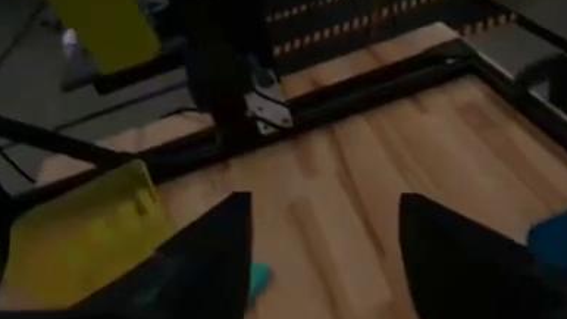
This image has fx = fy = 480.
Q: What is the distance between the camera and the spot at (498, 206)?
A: around 51.4 cm
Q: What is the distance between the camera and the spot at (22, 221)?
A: around 62.0 cm
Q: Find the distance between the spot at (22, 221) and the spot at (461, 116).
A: around 59.5 cm
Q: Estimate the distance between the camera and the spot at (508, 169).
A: around 55.0 cm
